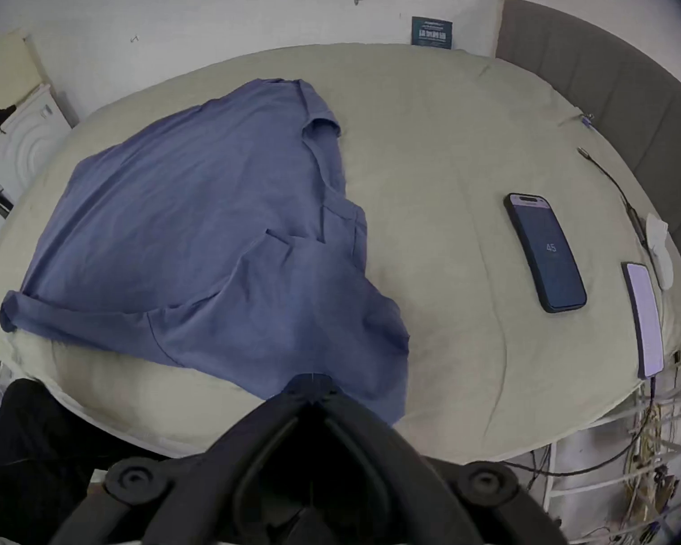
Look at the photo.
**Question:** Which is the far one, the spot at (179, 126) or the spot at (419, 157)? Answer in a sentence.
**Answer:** Between the spot at (179, 126) and the spot at (419, 157), the more distant from the lens is the spot at (179, 126).

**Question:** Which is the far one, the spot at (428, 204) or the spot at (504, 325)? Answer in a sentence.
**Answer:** Between the spot at (428, 204) and the spot at (504, 325), the more distant from the lens is the spot at (428, 204).

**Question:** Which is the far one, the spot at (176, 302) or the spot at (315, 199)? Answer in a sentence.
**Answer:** Between the spot at (176, 302) and the spot at (315, 199), the more distant from the lens is the spot at (315, 199).

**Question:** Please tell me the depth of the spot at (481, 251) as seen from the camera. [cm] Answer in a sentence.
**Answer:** From the lens, the spot at (481, 251) is about 23.2 centimetres away.

